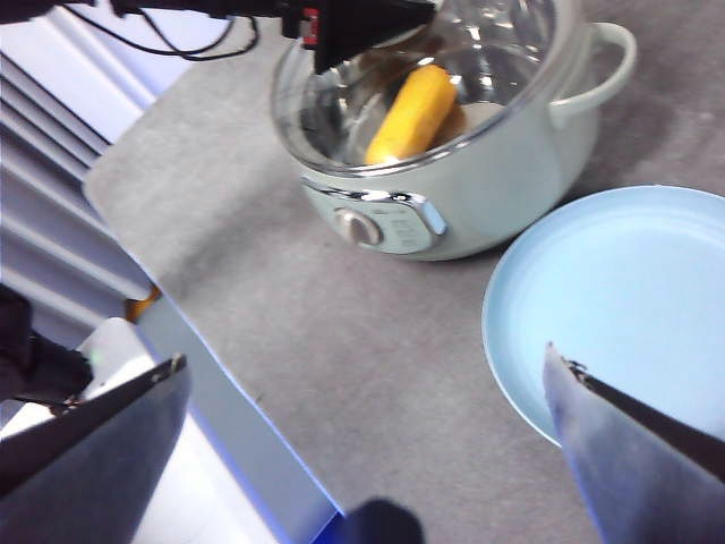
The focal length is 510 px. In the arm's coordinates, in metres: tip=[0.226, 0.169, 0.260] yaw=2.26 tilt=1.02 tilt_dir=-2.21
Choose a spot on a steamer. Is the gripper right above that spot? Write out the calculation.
Steamer: pixel (453, 193)
Where the gripper would land: (511, 521)
Offset right in the picture ≈ 0.006 m, ignoring height (the point only appears left of the landing spot because of the viewpoint)
Offset up in the picture ≈ 0.183 m
Picture right, in the arm's axes = (cos(yaw), sin(yaw)) = (cos(2.26), sin(2.26)) = (-0.636, 0.772)
Picture up, in the arm's axes = (-sin(yaw), cos(yaw)) = (-0.772, -0.636)
Move = offset right × picture right + offset up × picture up = 0.006 × (-0.636, 0.772) + 0.183 × (-0.772, -0.636) = (-0.145, -0.112) m
Target = tip + move = (0.226, 0.169) + (-0.145, -0.112) = (0.081, 0.057) m
Length of the move = √((-0.145)² + (-0.112)²) = 0.183 m
Lined up (within 0.02 m)? 0.183 ≥ 0.02, so no
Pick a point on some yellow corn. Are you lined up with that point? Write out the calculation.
Yellow corn: pixel (410, 113)
Where the gripper would land: (511, 521)
Offset right in the picture ≈ -0.023 m
Offset up in the picture ≈ 0.288 m
Picture right, in the arm's axes = (cos(yaw), sin(yaw)) = (cos(2.26), sin(2.26)) = (-0.636, 0.772)
Picture up, in the arm's axes = (-sin(yaw), cos(yaw)) = (-0.772, -0.636)
Move = offset right × picture right + offset up × picture up = -0.023 × (-0.636, 0.772) + 0.288 × (-0.772, -0.636) = (-0.208, -0.201) m
Target = tip + move = (0.226, 0.169) + (-0.208, -0.201) = (0.018, -0.032) m
Length of the move = √((-0.208)² + (-0.201)²) = 0.289 m
Lined up (within 0.02 m)? 0.289 ≥ 0.02, so no
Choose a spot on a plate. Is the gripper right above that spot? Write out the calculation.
Plate: pixel (623, 295)
Where the gripper would land: (511, 521)
Offset right in the picture ≈ 0.100 m
Offset up in the picture ≈ 0.135 m
Picture right, in the arm's axes = (cos(yaw), sin(yaw)) = (cos(2.26), sin(2.26)) = (-0.636, 0.772)
Picture up, in the arm's axes = (-sin(yaw), cos(yaw)) = (-0.772, -0.636)
Move = offset right × picture right + offset up × picture up = 0.100 × (-0.636, 0.772) + 0.135 × (-0.772, -0.636) = (-0.168, -0.009) m
Target = tip + move = (0.226, 0.169) + (-0.168, -0.009) = (0.058, 0.160) m
Length of the move = √((-0.168)² + (-0.009)²) = 0.168 m
Lined up (within 0.02 m)? 0.168 ≥ 0.02, so no
